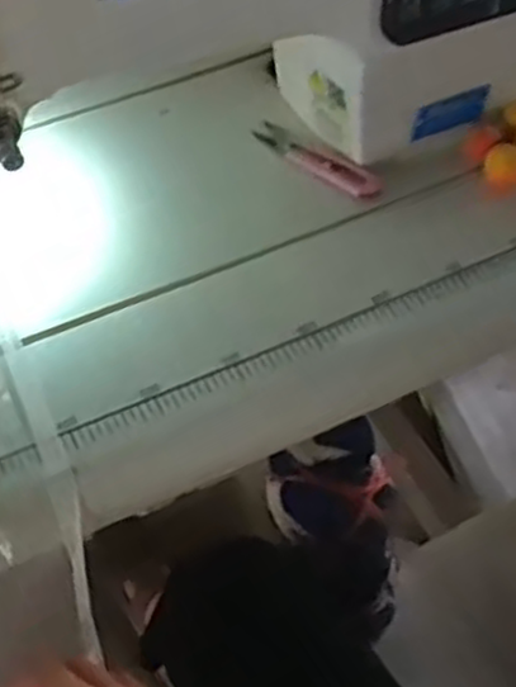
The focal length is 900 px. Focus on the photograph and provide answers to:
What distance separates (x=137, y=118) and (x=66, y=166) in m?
0.06

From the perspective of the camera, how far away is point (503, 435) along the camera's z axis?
118.3 cm

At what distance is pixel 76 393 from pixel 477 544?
43.9 centimetres

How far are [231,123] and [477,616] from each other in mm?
465

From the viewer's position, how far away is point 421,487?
3.863ft

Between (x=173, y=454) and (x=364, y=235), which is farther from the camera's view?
(x=364, y=235)

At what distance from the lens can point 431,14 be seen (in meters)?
0.51

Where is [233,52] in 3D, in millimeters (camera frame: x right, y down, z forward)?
(-15, -177, 543)

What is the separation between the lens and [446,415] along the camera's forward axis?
1.25 m

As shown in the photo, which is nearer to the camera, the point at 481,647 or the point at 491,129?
the point at 491,129

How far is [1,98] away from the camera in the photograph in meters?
0.44

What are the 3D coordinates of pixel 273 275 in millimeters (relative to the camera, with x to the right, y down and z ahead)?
(8, -43, 564)

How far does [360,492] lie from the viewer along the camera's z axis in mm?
702

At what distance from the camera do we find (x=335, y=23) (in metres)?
0.51

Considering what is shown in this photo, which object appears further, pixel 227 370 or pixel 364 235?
pixel 364 235

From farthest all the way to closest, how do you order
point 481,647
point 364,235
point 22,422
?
point 481,647 → point 364,235 → point 22,422

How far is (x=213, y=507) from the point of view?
1.05m

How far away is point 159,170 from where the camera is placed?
62.5cm

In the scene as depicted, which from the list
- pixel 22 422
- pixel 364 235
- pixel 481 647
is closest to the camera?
pixel 22 422

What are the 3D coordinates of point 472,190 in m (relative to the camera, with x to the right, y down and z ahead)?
(0.134, -0.098, 0.594)

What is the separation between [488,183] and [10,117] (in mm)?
308

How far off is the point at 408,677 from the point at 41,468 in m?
0.48

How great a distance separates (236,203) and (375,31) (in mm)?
157
